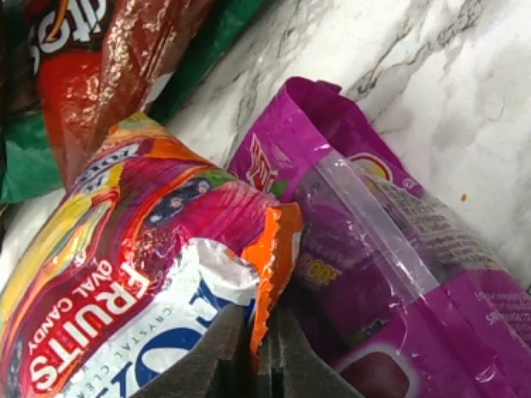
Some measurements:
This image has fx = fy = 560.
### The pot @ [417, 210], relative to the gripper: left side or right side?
Not found

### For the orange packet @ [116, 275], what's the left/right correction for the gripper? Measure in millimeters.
41 millimetres to the left

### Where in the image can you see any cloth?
Not in frame

